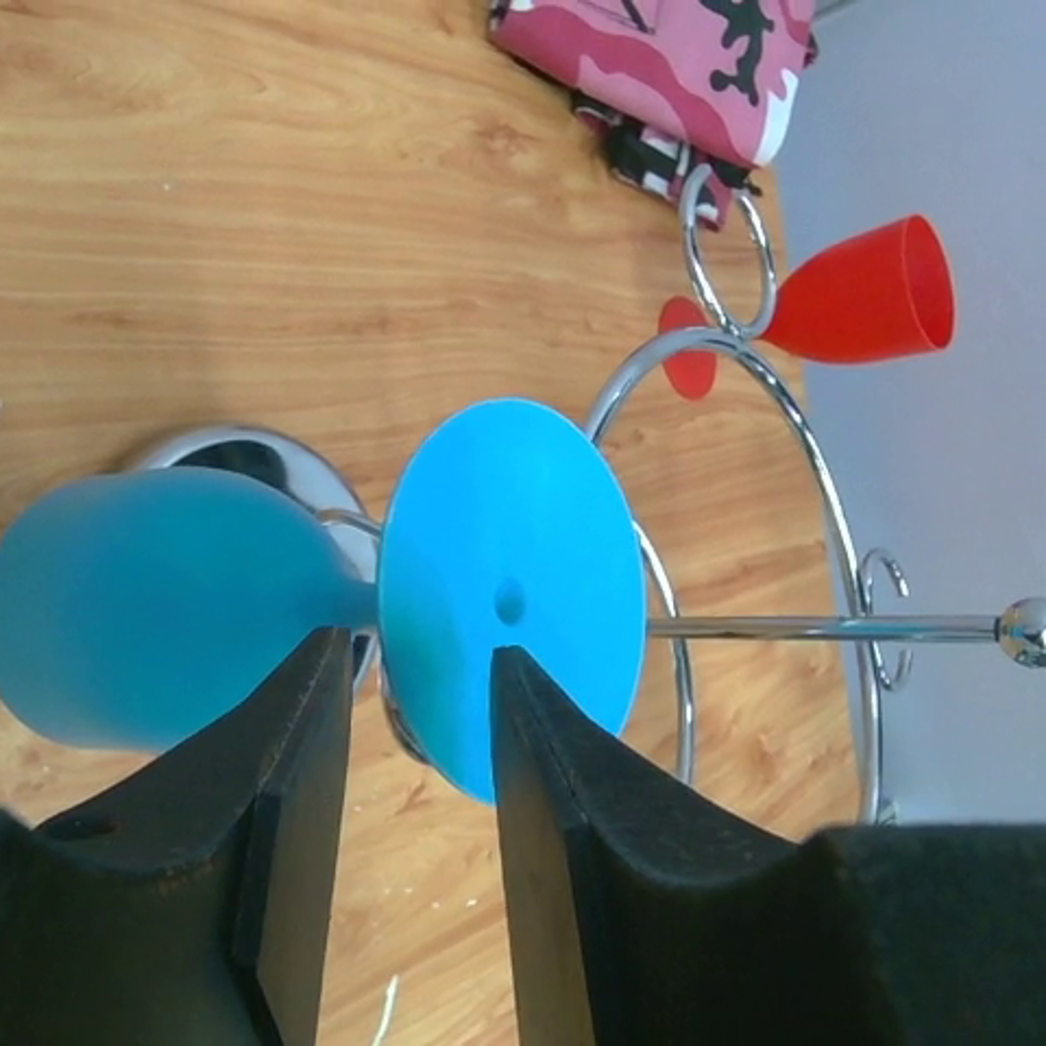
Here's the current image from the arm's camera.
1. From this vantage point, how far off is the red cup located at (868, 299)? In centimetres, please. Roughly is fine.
Depth: 55 cm.
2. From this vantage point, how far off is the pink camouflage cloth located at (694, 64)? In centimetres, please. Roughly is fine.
Depth: 59 cm.
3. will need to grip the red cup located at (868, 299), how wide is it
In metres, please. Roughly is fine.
About 0.07 m, judging by the image.
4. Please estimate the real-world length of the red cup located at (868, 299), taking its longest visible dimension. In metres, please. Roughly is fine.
I'd guess 0.11 m.
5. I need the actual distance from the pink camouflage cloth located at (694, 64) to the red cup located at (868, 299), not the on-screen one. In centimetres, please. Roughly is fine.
That's roughly 19 cm.
